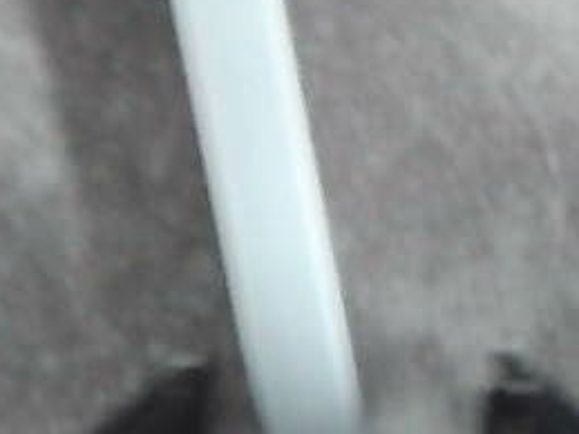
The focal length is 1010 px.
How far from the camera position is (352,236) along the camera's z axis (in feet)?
0.458

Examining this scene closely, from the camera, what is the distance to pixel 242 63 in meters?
0.111

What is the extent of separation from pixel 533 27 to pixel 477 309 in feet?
0.133

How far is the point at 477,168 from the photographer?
0.461ft

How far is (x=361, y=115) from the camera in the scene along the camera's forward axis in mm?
141

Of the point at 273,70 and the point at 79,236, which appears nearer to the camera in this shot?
the point at 273,70

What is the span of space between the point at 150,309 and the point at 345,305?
26mm

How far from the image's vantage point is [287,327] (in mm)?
111

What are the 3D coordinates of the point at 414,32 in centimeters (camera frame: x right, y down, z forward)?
(1.8, -2.6, 14.1)

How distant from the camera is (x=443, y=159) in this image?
14.0cm

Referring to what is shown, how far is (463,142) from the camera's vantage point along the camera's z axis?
0.461ft

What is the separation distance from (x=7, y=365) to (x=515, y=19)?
8.4 cm

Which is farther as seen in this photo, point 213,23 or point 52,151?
point 52,151

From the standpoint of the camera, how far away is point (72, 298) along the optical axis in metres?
0.139

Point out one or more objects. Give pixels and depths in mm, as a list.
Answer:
- cup brush (255, 142): 111 mm

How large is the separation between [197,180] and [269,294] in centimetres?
3.4

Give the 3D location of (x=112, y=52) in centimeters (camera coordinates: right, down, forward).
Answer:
(-2.4, -2.3, 14.1)
